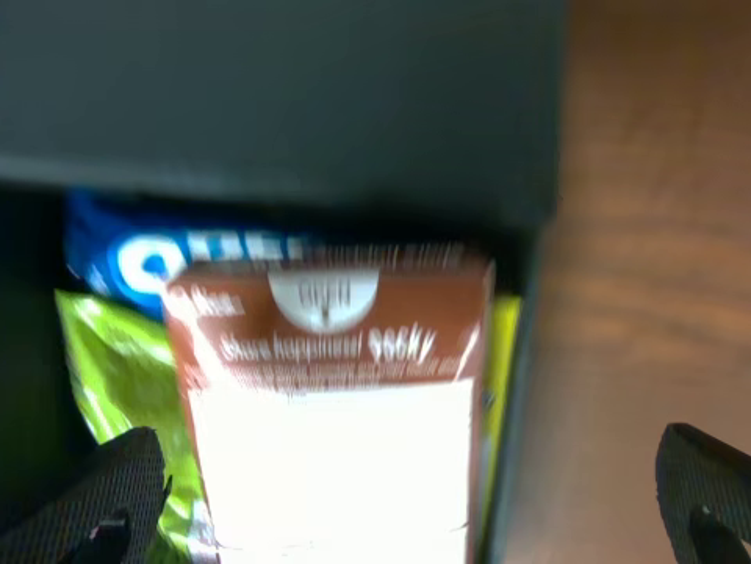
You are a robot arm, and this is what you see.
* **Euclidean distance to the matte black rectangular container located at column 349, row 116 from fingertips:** 9.6 centimetres
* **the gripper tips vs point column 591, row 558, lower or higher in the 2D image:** higher
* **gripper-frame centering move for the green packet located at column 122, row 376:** 11.3 centimetres to the left, then 4.8 centimetres down
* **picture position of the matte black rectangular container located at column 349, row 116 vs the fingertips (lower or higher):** higher
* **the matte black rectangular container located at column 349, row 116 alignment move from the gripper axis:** 1.5 centimetres to the left, then 5.3 centimetres up
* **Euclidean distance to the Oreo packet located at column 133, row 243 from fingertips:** 15.4 centimetres
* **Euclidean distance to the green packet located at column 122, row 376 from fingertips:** 15.5 centimetres
